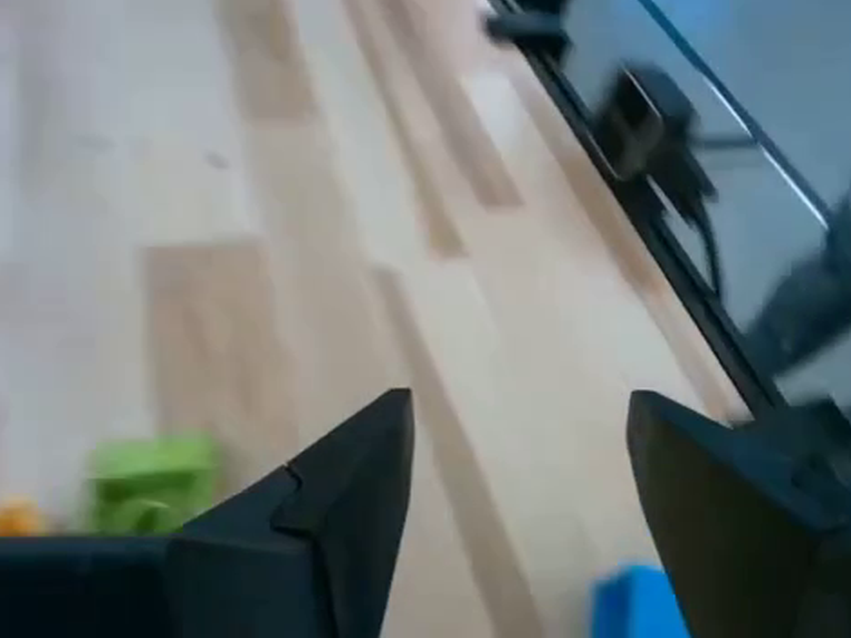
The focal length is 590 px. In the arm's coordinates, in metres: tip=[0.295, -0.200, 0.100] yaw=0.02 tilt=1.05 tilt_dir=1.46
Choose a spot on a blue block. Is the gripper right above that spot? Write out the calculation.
Blue block: pixel (636, 602)
Where the gripper would land: (441, 579)
Offset right in the picture: about 0.052 m
Offset up in the picture: about -0.012 m
Picture right, in the arm's axes = (cos(yaw), sin(yaw)) = (cos(0.02), sin(0.02)) = (1.000, 0.020)
Picture up, in the arm's axes = (-sin(yaw), cos(yaw)) = (-0.020, 1.000)
Move = offset right * picture right + offset up * picture up = 0.052 * (1.000, 0.020) + (-0.012) * (-0.020, 1.000) = (0.052, -0.011) m
Target = tip + move = (0.295, -0.200) + (0.052, -0.011) = (0.347, -0.211) m
Length of the move = sqrt(0.052^2 + (-0.011)^2) = 0.053 m
Lined up (within 0.02 m)? 0.053 >= 0.02, so no
